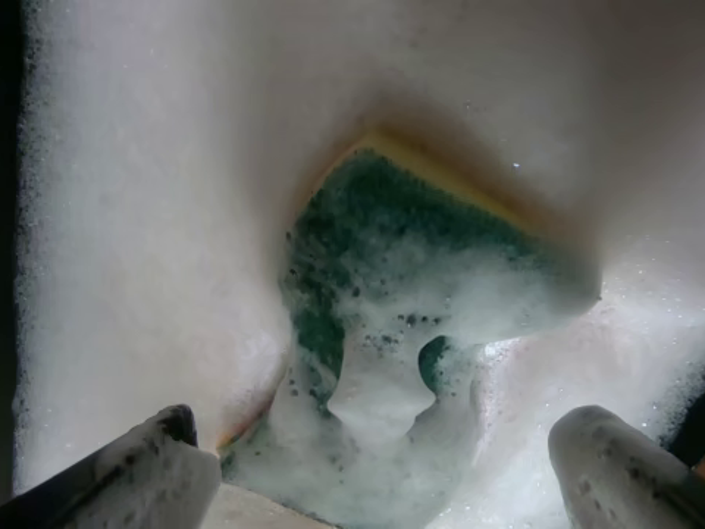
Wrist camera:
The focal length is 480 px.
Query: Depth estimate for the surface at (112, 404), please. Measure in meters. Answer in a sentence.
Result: The surface at (112, 404) sits 0.182 m from the camera.
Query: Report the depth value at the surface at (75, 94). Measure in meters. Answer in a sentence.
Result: The camera is separated from the surface at (75, 94) by 0.131 m.
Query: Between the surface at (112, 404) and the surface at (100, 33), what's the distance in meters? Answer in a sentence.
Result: The distance separating the surface at (112, 404) and the surface at (100, 33) is roughly 0.128 m.
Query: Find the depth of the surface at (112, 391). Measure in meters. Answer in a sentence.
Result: The distance from the camera to the surface at (112, 391) is 0.179 m.
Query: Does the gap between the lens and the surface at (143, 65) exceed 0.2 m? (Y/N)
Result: N
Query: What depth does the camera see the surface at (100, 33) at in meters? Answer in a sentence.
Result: The surface at (100, 33) has a depth from the camera of 0.123 m.
